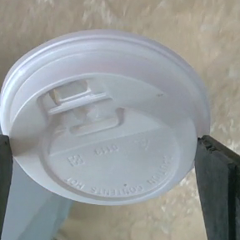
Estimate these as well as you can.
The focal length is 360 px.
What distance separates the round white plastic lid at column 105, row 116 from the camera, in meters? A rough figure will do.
0.14 m

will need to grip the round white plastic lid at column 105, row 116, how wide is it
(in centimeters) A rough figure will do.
8 cm

